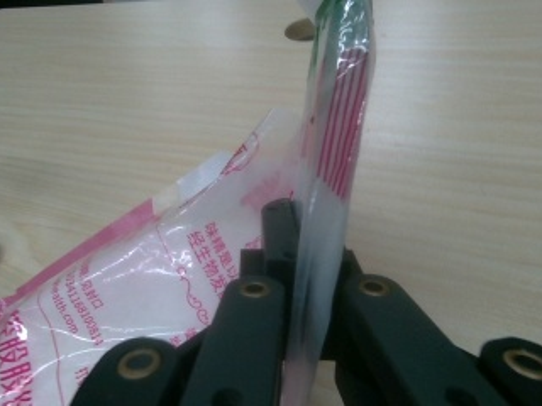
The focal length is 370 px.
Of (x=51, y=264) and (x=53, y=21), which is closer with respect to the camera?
(x=51, y=264)

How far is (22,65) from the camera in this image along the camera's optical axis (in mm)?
387

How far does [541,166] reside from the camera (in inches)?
7.39

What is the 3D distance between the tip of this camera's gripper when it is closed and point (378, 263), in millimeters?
71

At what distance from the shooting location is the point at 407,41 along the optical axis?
0.290 meters

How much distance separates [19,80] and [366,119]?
349 millimetres

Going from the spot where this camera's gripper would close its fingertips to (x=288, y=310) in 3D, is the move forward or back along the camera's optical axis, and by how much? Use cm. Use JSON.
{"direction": "back", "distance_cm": 3.3}

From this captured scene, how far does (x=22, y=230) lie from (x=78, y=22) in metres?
0.347

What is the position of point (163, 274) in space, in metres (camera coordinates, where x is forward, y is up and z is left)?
(0.174, -0.034, 0.051)

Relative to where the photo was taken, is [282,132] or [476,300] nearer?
[476,300]

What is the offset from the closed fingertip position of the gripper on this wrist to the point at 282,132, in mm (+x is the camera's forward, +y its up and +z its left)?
(109, 49, -2)

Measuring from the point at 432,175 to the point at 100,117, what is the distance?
0.245 meters

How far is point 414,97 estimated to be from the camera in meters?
0.241

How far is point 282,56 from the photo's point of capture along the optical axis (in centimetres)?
30.5

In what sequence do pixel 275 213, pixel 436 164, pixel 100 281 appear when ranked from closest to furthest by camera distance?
pixel 275 213
pixel 100 281
pixel 436 164

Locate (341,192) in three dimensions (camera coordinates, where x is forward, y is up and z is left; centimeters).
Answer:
(7.2, 0.2, -1.4)

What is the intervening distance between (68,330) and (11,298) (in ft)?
0.156

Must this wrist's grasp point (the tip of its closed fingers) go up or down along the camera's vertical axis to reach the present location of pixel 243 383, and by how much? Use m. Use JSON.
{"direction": "down", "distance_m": 0.017}

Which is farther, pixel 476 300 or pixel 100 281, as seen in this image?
pixel 100 281

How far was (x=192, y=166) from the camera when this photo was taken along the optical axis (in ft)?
0.753

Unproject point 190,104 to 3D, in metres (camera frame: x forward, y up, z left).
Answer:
(0.278, 0.076, 0.061)

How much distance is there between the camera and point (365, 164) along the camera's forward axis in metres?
0.207

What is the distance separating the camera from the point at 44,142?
0.907ft

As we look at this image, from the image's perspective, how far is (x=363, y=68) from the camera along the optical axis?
0.215ft

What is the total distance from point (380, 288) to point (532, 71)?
0.242 meters

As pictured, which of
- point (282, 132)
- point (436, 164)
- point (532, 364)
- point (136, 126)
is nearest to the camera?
point (532, 364)

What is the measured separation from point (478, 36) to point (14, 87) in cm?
41.7
